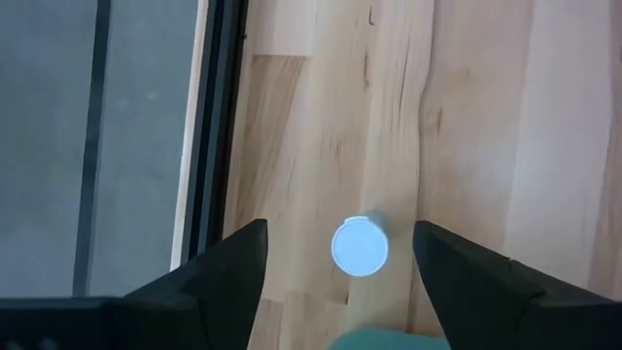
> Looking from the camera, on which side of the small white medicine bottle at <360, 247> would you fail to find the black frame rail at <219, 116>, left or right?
right
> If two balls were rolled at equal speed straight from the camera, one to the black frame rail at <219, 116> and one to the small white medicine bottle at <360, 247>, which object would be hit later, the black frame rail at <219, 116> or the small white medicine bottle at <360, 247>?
the black frame rail
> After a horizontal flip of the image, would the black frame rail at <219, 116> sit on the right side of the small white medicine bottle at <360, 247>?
yes
